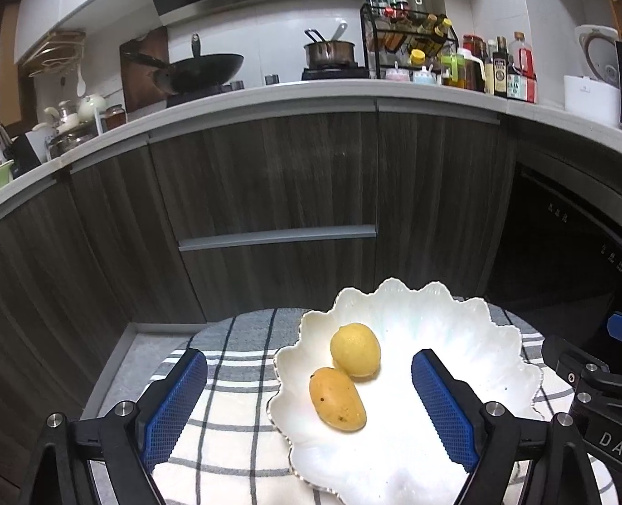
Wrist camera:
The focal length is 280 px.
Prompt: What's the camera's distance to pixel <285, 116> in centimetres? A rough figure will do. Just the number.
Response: 61

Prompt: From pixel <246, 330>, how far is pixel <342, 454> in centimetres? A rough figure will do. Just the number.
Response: 23

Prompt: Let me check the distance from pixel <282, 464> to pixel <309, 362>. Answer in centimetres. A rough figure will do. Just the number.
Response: 12

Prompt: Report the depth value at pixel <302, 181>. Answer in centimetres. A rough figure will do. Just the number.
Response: 69

